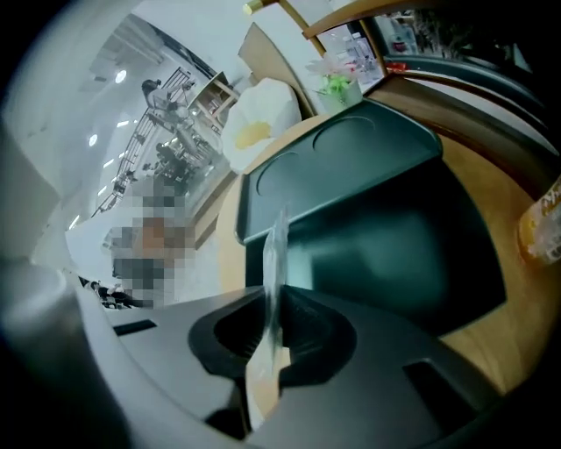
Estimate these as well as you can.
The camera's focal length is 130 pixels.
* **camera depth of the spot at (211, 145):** 63.8 inches
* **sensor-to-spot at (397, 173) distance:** 3.6 inches
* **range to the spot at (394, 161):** 3.8 inches
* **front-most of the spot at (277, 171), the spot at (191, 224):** The spot at (277, 171)
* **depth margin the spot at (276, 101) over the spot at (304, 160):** 24.7 inches
